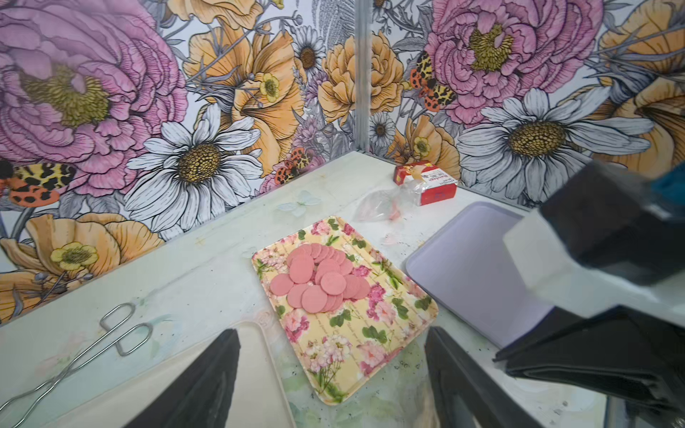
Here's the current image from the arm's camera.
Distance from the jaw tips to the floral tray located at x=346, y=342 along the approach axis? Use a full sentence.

The remaining forward travel before the fingers are even with the floral tray located at x=346, y=342 is 0.166 meters.

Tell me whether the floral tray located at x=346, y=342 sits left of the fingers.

no

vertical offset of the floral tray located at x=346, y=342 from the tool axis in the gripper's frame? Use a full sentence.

In the end effector's frame, the vertical correction needed to align with the floral tray located at x=346, y=342 is 0.235 meters down.

